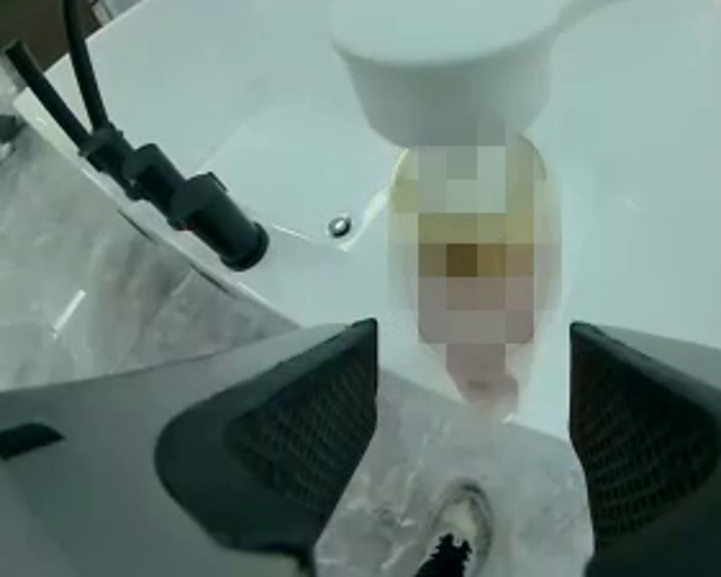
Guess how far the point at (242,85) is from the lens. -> 106.1 cm
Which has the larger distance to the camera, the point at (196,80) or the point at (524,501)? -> The point at (196,80)
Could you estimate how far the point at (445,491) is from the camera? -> 73.5 cm
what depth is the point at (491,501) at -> 70.0 cm
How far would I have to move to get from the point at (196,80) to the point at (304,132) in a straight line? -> 34.2 cm
